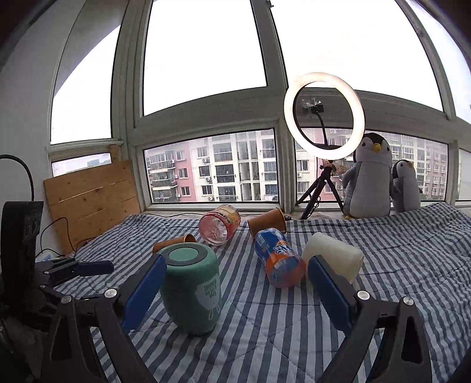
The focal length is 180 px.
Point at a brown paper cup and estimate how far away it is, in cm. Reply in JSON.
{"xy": [273, 218], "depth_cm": 43.9}
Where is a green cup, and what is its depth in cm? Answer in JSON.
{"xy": [190, 290], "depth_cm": 16.7}
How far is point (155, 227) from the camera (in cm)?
58.7
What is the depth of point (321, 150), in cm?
47.4
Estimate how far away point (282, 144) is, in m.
0.592
